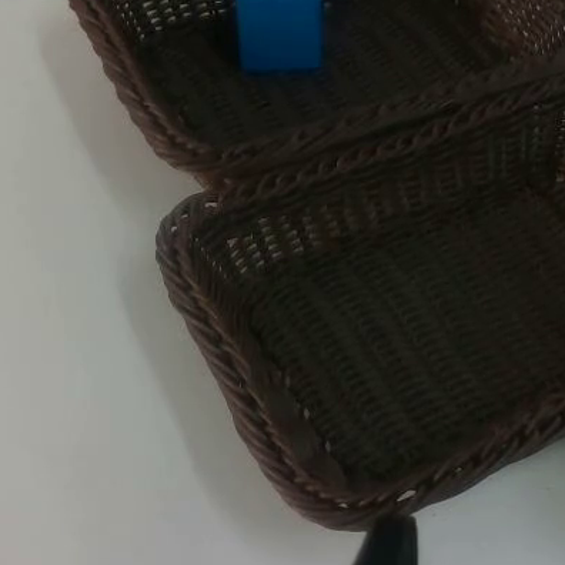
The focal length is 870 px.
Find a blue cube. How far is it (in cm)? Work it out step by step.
Position in the image: (280, 7)
Endpoints: (237, 24), (321, 24)
Span in the image = 321 - 237 = 84 px
Actual span ≈ 5.0 cm
Distance = focal length · actual span / span in the image = 870 · 5.0 / 84 = 51.8 cm
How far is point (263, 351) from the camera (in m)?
0.45
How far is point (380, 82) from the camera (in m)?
0.56
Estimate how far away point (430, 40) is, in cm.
59.2
